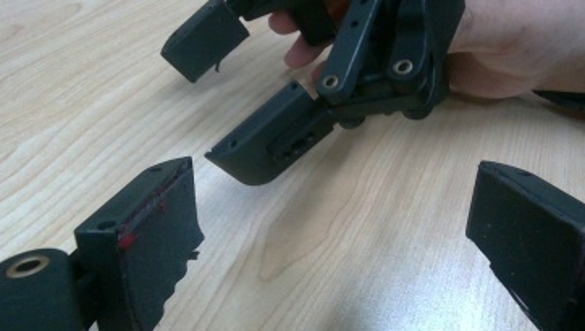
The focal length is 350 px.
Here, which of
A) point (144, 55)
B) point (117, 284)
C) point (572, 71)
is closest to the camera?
point (117, 284)

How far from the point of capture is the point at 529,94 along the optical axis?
0.238 m

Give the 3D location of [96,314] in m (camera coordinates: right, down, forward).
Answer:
(-0.037, 0.028, 0.066)

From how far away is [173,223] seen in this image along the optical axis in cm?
8.3

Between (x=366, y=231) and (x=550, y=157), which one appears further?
(x=550, y=157)

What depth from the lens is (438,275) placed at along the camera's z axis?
0.143 m

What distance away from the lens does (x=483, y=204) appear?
3.49 inches

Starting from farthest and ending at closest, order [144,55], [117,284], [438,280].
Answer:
[144,55], [438,280], [117,284]

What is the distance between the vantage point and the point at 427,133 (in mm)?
200

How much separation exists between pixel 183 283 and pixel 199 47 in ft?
0.365

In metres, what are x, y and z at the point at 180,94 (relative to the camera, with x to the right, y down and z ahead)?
(-0.064, -0.040, 0.200)

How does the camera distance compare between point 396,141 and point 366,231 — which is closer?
point 366,231

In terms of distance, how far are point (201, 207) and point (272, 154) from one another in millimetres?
54

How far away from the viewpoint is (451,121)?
0.209 m

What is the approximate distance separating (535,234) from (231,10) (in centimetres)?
15.8

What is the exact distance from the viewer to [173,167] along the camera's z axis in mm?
90

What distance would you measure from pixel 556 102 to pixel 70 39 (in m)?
0.306

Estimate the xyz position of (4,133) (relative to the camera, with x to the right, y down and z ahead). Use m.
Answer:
(-0.137, -0.015, 0.169)

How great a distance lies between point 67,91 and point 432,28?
186mm

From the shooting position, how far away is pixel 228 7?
17.2 centimetres

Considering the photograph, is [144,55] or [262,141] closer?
[262,141]

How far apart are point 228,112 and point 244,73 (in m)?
0.038

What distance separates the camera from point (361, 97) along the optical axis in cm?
11.1
